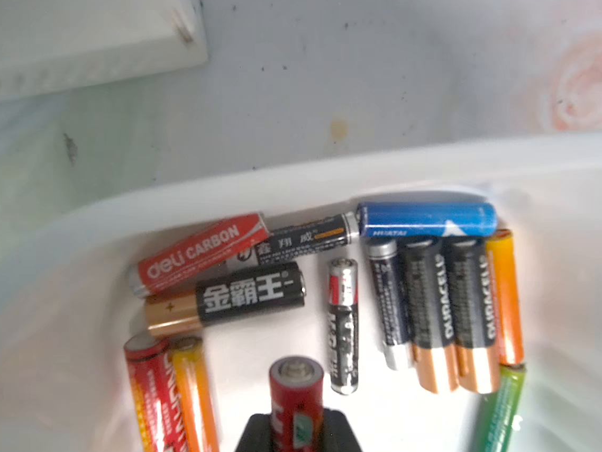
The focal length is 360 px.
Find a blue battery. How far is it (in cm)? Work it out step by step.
Position in the image: (386, 219)
Edge pixels: (358, 219), (497, 219)
Apparent span = 497 − 358 = 139 px
True span ≈ 4.3 cm
Depth = focal length × true span / apparent span = 360 × 4.3 / 139 = 11.1 cm
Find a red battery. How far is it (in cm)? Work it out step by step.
Position in the image: (298, 373)
Edge pixels: (272, 432), (320, 432)
Apparent span = 320 − 272 = 48 px
True span ≈ 1.1 cm
Depth = focal length × true span / apparent span = 360 × 1.1 / 48 = 8.3 cm
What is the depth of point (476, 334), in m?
0.114
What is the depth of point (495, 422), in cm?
12.5
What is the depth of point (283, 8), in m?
0.105
